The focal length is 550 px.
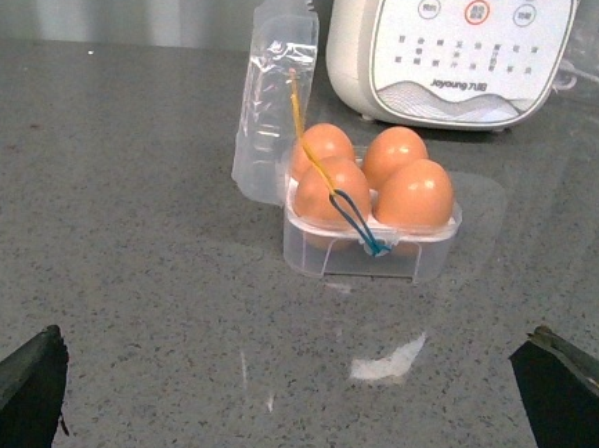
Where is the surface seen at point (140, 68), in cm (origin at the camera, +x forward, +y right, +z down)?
(63.7, -18.8, -18.4)

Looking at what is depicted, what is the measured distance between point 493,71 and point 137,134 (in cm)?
30.1

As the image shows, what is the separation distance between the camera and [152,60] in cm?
66.8

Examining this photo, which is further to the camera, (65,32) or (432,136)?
(65,32)

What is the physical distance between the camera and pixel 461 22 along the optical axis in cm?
45.1

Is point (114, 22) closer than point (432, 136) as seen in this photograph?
No

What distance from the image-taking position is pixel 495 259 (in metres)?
0.358

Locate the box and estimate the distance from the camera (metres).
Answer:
[367,253], 0.310 metres

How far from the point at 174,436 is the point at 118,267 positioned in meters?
0.120

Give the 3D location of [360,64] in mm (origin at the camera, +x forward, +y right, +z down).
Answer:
(486, 51, -138)

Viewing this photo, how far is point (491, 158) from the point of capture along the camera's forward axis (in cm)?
49.3

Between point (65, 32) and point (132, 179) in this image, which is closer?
point (132, 179)

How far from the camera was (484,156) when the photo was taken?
1.622 ft

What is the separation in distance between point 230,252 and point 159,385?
10.8 centimetres

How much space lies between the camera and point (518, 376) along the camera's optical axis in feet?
0.347

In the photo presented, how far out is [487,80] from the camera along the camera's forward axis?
474 millimetres

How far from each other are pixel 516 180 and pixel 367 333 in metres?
0.241

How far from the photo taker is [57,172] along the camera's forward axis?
39.6cm
